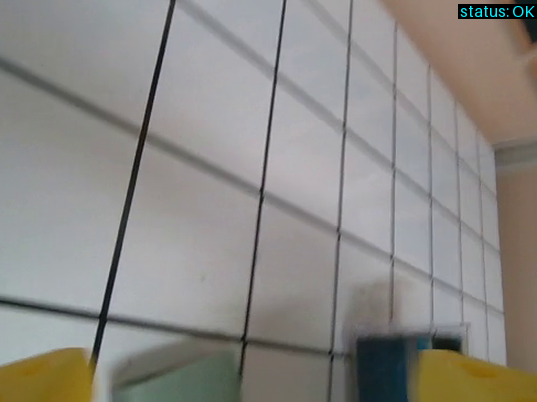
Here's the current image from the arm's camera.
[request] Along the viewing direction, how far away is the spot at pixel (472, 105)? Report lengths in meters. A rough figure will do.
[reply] Roughly 0.72 m from the viewpoint.
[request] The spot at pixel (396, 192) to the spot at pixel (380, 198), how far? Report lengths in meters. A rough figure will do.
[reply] Estimated: 0.04 m.
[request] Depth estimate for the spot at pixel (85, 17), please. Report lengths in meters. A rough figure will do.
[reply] The spot at pixel (85, 17) sits about 0.22 m away.
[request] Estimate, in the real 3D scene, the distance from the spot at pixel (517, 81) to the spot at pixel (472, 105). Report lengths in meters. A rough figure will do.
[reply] Around 0.07 m.
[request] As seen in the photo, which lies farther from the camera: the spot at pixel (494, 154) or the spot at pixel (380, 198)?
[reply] The spot at pixel (494, 154) is deeper.
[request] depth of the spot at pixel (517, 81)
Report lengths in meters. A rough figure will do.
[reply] Roughly 0.67 m.
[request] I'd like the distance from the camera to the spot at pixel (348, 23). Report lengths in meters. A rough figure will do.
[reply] That's 0.45 m.
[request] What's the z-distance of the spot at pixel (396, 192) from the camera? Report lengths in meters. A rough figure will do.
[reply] Looks like 0.47 m.
